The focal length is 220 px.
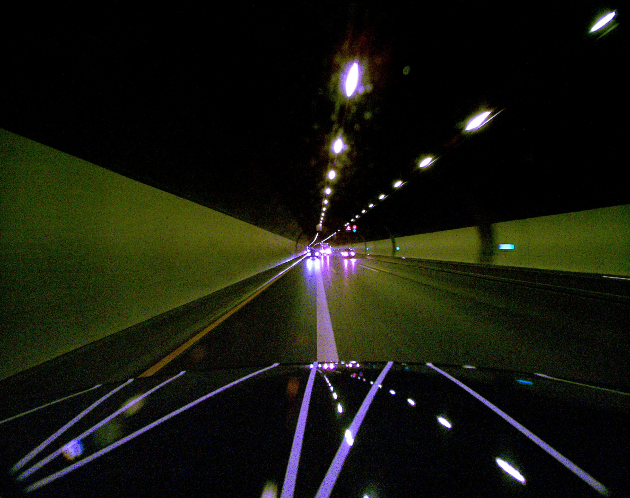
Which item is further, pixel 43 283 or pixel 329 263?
pixel 329 263

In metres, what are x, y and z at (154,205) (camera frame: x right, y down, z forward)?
(-3.85, -1.09, 5.27)

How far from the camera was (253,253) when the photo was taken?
13.9 meters

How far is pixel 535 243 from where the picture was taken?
42.8 ft

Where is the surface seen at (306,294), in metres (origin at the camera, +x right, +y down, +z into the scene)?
(-0.36, 1.60, 8.24)

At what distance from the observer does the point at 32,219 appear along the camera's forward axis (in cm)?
308

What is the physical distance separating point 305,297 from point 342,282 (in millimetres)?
3659

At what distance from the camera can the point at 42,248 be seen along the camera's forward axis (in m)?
3.21

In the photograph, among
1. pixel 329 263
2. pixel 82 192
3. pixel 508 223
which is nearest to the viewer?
pixel 82 192

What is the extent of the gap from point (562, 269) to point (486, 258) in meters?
5.12

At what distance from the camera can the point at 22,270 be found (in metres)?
2.96

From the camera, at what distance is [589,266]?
33.8 ft

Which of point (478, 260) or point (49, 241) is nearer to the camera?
point (49, 241)

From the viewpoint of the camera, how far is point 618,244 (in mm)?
9426

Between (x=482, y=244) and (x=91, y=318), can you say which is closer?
(x=91, y=318)

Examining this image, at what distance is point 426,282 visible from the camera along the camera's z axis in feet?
33.5

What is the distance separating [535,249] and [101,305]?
19045 millimetres

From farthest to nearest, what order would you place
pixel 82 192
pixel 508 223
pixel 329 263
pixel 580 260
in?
pixel 329 263 → pixel 508 223 → pixel 580 260 → pixel 82 192

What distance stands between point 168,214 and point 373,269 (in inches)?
549

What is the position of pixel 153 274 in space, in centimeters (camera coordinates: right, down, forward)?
(-389, 54, 528)

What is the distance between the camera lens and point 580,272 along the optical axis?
34.9ft

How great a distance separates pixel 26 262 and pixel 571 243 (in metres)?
18.7

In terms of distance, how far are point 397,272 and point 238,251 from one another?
33.2 feet
